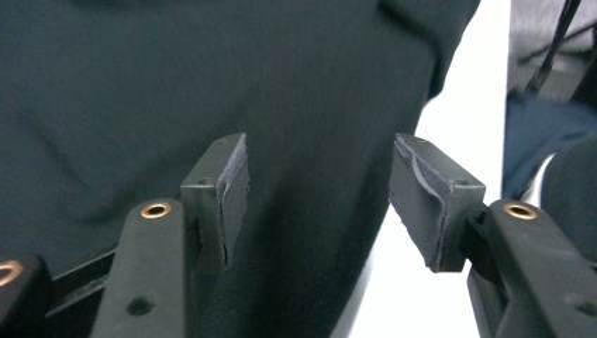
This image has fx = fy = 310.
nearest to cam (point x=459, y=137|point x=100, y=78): point x=459, y=137
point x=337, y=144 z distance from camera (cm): 16.7
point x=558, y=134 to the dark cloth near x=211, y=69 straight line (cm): 27.7
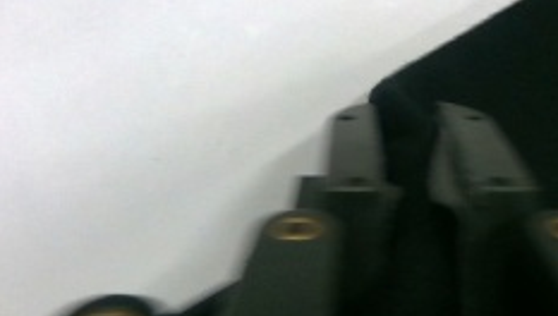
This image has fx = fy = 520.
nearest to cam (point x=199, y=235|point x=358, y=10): point x=199, y=235
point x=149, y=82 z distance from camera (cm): 12.7
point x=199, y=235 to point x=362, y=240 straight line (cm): 4.1
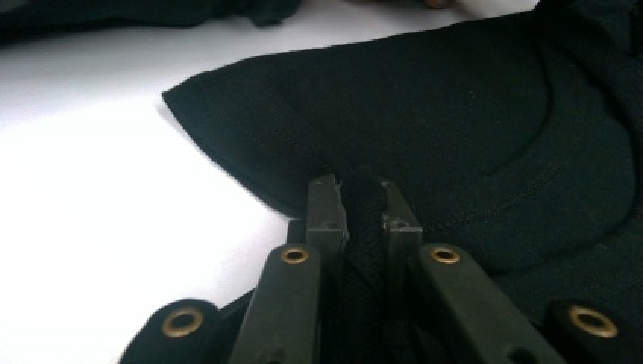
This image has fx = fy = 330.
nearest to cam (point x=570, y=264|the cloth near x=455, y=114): point x=570, y=264
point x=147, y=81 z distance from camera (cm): 13.0
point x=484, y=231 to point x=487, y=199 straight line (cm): 1.3
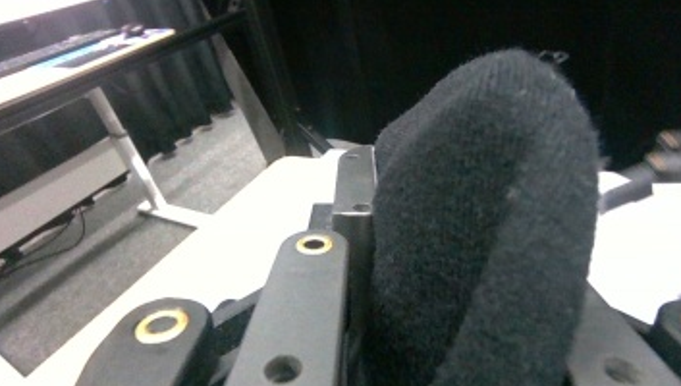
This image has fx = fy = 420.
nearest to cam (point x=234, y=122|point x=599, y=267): point x=599, y=267
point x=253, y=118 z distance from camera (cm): 150.9
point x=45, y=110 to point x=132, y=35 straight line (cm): 49.5
